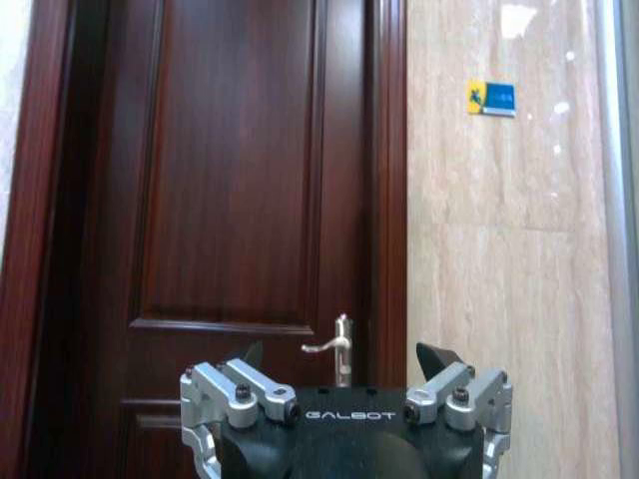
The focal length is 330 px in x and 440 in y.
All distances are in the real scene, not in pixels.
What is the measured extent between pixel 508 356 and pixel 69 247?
0.959 meters

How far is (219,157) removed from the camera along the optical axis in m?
0.805

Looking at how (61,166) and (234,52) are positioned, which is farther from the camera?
(234,52)

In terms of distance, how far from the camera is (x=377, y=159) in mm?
736

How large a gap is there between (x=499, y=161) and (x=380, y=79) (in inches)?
12.21

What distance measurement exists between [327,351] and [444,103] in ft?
1.687

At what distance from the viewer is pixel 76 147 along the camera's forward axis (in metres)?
0.707

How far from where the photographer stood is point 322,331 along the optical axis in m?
0.774

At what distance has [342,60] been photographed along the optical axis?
0.849 meters

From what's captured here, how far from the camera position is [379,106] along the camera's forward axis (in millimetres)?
745

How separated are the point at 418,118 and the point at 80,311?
828 millimetres

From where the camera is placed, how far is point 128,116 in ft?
2.600

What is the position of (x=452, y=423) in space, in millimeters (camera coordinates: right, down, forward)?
(49, 51, 122)

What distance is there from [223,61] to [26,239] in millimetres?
510

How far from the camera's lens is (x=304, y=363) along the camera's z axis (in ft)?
2.503

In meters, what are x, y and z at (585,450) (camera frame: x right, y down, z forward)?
(0.563, 0.333, 0.697)

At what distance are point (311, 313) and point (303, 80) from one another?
0.444 meters

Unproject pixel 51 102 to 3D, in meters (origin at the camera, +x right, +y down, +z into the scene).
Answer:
(-0.558, -0.218, 0.672)

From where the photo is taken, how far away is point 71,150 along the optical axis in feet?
2.280
